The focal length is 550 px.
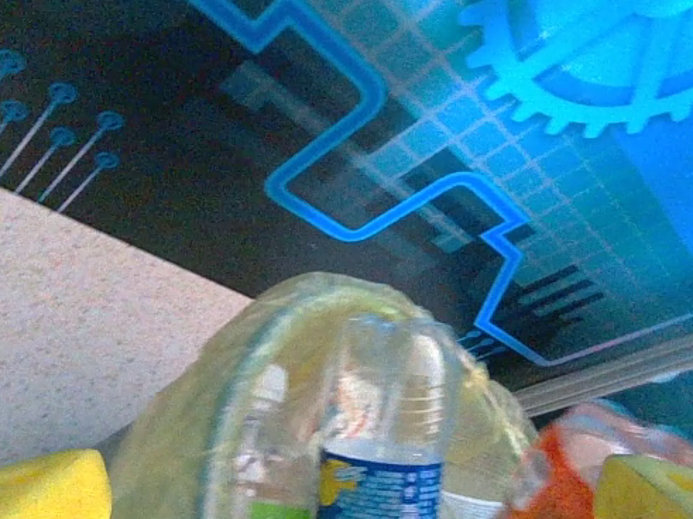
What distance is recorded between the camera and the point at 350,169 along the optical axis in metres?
0.487

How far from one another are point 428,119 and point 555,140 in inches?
4.66

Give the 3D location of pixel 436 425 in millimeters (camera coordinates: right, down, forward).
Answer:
(43, 79, 260)

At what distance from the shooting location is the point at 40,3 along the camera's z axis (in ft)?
1.132

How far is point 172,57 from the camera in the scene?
1.257 feet

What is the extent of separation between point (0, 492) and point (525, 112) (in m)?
0.450

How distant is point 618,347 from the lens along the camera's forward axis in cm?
83.5

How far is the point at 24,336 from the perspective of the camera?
1.385ft

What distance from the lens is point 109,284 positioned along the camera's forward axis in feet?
1.644

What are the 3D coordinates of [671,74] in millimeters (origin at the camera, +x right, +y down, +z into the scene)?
(253, -145, 431)

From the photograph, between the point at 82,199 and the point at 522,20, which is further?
the point at 82,199

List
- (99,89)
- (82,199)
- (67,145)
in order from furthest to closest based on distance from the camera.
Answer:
(82,199)
(67,145)
(99,89)

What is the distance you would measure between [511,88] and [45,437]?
442mm

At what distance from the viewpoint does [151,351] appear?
503 millimetres

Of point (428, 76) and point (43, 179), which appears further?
point (43, 179)

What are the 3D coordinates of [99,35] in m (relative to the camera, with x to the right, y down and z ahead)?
(-0.164, -0.148, 0.365)

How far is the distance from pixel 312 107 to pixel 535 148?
20.1 cm

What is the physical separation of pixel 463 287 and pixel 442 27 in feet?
1.135

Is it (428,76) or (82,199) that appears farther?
(82,199)

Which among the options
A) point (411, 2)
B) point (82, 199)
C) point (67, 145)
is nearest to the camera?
point (411, 2)

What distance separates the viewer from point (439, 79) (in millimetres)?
418

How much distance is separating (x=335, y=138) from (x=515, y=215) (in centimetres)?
21.4

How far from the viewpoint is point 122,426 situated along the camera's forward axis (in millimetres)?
448
